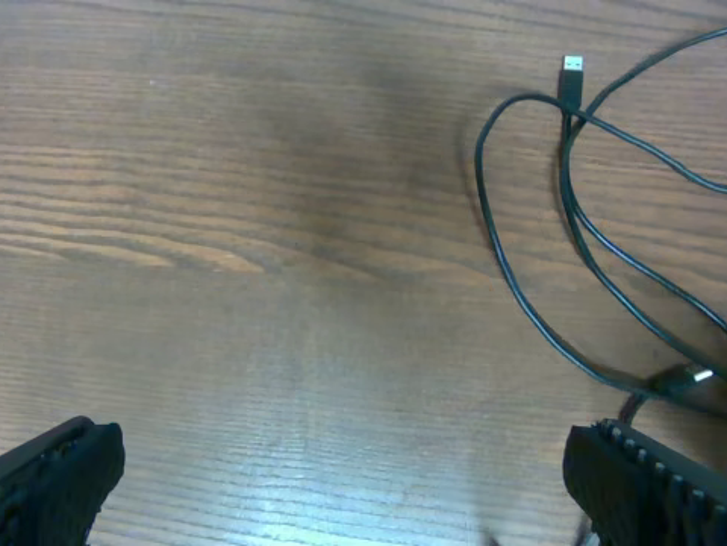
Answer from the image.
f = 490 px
viewer distance to the surface at 291,335:
317 mm.
the surface at 470,361 to the surface at 11,264 dist:
313 mm.
the surface at 67,120 ↔ the surface at 390,452 distance:
321 mm.
